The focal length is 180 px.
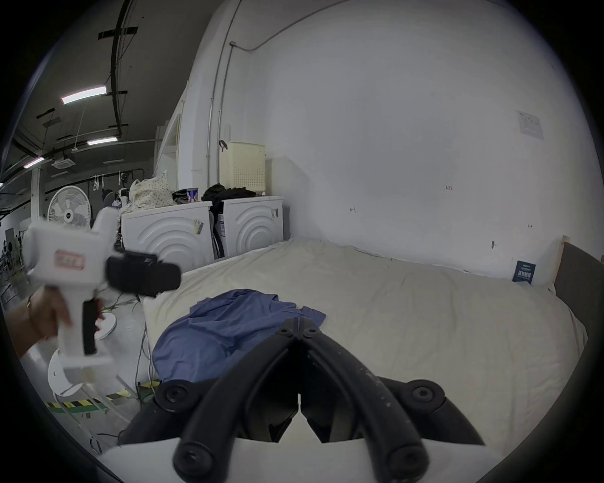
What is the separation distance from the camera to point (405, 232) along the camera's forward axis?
39.64 inches

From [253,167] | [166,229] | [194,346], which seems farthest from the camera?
[253,167]

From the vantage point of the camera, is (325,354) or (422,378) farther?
(422,378)

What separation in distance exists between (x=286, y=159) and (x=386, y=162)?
906 millimetres

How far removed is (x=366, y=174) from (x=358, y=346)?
3.484ft

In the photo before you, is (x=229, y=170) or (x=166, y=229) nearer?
(x=166, y=229)

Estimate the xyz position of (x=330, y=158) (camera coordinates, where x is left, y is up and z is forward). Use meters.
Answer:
(-0.216, 0.632, 1.255)

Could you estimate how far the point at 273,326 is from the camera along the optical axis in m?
0.421

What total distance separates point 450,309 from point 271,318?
60.1 centimetres

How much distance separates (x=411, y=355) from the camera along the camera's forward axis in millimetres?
321

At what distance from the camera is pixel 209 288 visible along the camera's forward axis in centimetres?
64.2

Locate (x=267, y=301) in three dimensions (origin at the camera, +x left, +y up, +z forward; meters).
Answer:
(0.116, -0.197, 0.569)

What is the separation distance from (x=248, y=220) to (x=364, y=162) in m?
0.919

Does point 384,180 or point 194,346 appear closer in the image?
point 194,346

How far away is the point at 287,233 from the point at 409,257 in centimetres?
109.9

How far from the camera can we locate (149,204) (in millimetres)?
740

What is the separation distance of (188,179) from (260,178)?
949 millimetres

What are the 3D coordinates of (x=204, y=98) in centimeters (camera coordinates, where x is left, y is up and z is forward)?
(114.7, 168.9, 144.1)

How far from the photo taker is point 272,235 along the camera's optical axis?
1.479 meters

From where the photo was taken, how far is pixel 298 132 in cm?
138.4

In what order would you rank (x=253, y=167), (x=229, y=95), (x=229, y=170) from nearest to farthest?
(x=229, y=170) → (x=253, y=167) → (x=229, y=95)

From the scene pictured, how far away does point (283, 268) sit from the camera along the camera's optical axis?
2.765ft

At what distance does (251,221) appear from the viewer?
1284 millimetres
